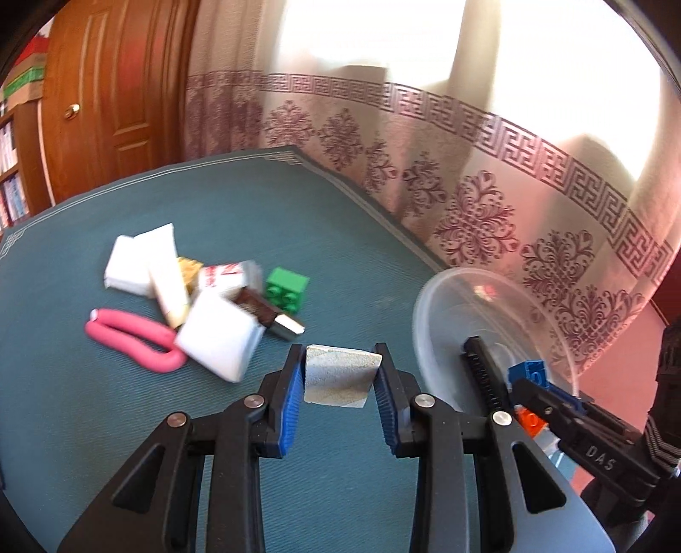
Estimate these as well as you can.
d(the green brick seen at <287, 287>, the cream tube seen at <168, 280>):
10.7 cm
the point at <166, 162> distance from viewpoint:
96.8 cm
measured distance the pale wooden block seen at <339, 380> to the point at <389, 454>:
10.5 cm
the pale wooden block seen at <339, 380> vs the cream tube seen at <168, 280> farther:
the cream tube
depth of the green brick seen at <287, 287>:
21.5 cm
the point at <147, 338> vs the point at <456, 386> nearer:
the point at <147, 338>
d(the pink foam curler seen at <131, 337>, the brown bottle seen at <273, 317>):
12.5 cm
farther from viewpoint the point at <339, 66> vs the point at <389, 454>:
the point at <339, 66>
